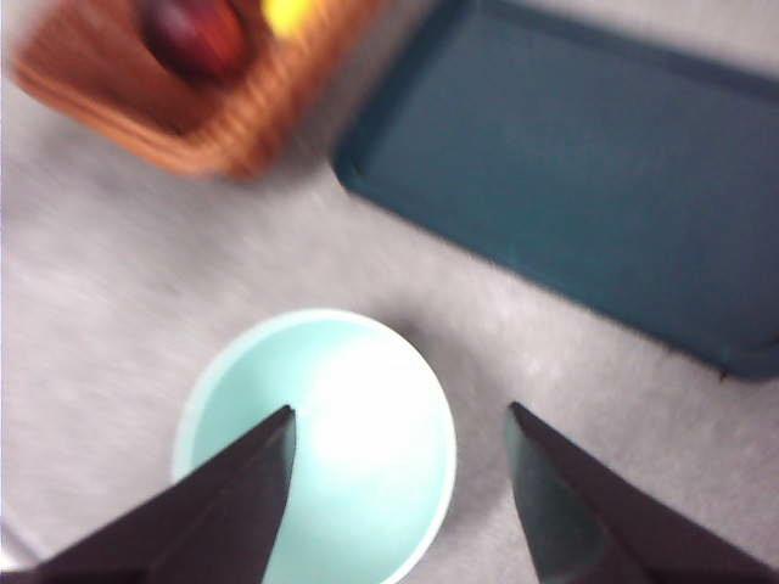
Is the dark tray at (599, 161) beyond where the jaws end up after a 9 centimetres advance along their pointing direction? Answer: yes
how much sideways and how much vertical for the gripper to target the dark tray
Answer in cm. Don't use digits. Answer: right by eleven centimetres; up by three centimetres
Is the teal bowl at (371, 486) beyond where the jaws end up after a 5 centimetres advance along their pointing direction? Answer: yes
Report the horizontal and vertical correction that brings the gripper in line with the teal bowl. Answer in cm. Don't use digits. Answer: left by one centimetre; down by eleven centimetres
